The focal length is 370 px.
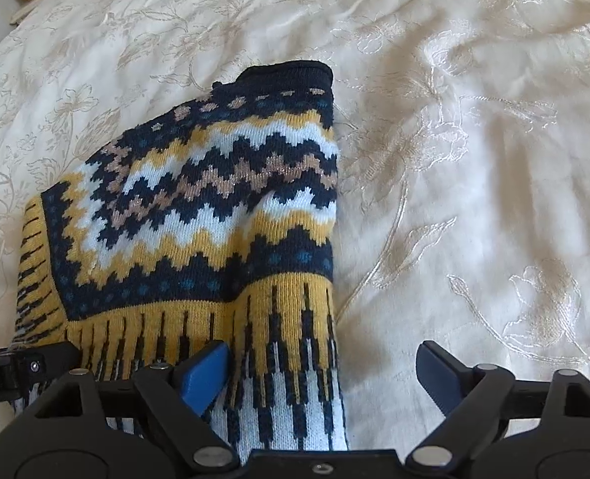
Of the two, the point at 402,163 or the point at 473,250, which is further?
the point at 402,163

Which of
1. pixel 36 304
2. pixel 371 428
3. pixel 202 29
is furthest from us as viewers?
pixel 202 29

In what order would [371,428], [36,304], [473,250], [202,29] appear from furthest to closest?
[202,29]
[36,304]
[473,250]
[371,428]

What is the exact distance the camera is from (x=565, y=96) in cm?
20.0

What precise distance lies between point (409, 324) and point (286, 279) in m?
0.060

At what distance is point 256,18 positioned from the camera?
296mm

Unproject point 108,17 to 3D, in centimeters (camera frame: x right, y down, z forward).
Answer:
(-26.5, -31.2, 40.4)

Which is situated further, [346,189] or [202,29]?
[202,29]

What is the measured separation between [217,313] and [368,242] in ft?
0.266

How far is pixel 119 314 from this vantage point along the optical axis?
183 mm

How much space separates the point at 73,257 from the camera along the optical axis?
202mm

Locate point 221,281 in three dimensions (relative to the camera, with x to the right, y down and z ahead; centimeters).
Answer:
(-3.5, 2.0, 17.4)

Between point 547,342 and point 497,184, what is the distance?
0.299 ft

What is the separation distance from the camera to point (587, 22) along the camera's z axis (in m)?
0.229

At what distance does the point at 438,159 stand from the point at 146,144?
173 millimetres

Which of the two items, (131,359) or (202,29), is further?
(202,29)

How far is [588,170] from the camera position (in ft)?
0.564

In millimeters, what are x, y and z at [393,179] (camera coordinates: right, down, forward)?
(53, -33, 195)

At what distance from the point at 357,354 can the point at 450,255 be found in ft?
0.217

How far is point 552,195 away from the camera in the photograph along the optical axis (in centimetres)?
17.1

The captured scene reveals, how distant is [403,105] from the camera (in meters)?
0.217

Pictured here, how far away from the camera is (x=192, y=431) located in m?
0.063
